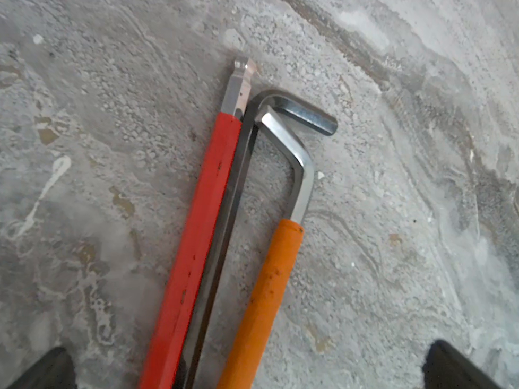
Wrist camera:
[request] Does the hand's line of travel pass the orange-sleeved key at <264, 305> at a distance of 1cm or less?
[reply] Nope.
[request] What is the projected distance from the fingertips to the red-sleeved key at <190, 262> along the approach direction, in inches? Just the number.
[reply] 1.5
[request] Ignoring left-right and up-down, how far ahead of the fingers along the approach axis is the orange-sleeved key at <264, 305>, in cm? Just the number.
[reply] 3.7
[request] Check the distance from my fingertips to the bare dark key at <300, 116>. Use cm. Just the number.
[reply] 10.0
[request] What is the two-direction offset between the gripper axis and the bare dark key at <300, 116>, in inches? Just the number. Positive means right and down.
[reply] [1.0, -1.2]
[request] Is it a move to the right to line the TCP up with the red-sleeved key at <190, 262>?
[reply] Nope.
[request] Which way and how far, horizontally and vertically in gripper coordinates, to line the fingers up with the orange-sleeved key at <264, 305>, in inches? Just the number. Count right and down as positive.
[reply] [0.3, 0.8]
